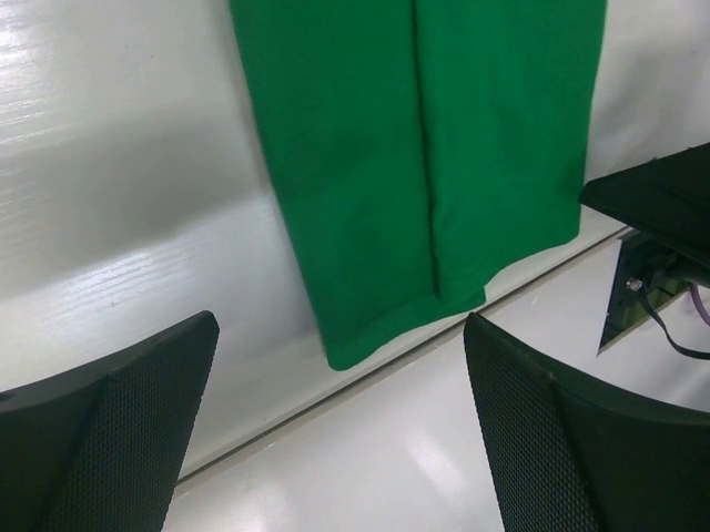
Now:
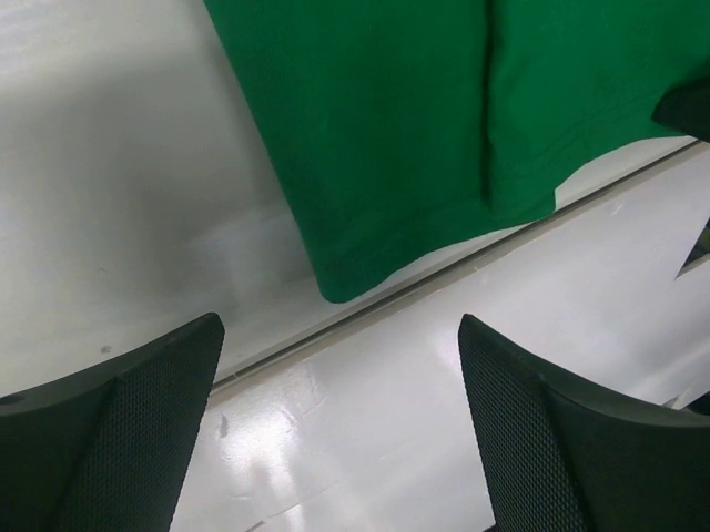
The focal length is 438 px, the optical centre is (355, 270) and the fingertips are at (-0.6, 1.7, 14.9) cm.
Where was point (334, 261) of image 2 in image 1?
[340, 338]
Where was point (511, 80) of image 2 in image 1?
[446, 221]
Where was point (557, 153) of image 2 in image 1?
[481, 263]
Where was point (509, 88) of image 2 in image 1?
[445, 225]
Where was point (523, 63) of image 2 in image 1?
[451, 211]
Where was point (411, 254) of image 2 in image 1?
[391, 333]
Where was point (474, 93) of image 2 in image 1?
[424, 229]
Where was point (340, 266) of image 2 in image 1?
[343, 342]
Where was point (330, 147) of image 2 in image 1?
[338, 265]
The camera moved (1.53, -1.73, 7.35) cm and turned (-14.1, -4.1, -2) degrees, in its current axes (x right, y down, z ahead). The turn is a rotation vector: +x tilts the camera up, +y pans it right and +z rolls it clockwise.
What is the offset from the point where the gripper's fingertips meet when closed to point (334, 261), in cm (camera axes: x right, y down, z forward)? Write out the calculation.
Same point in image 1: (340, 338)
Lens distortion: small
Corrected for the turn = (340, 338) rotated by (14.1, 4.1, 2) degrees = (371, 230)
Disparity in x = 371 − 334 = 37 px
Pixels from centre = 371 − 355 = 16 px
Depth = (focal length × move right − pixels from centre × move ahead) / disparity = (438 × 1.53 − 16 × 7.35) / 37 = (670.14 − 117.6) / 37 = 552.54 / 37 = 14.9 cm
Right of the camera = (x − centre x) × depth / focal length = (334 − 355) × 14.9 / 438 = -0.7 cm
Down from the camera = (y − centre y) × depth / focal length = (261 − 270) × 14.9 / 438 = -0.3 cm
From the fingertips = (right, down, depth) − fingertips = (-0.7, -0.3, 14.9) − (-0.6, 1.7, 14.9) = (-0.1, -2.0, 0.0) cm
Would the fingertips close on that exact spot? maybe
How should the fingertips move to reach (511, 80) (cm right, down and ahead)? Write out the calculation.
Same point in image 1: (446, 221)
Lens distortion: small, but the shift is too small to rely on once the turn is undone
Depth by eye ≈ 13.7 cm
Right of the camera = (x − centre x) × depth / focal length = (511 − 355) × 13.7 / 438 = 4.9 cm
Down from the camera = (y − centre y) × depth / focal length = (80 − 270) × 13.7 / 438 = -5.9 cm
From the fingertips = (right, down, depth) − fingertips = (4.9, -5.9, 13.7) − (-0.6, 1.7, 14.9) = (5.5, -7.6, -1.2) cm
Would the fingertips close on that exact spot? no
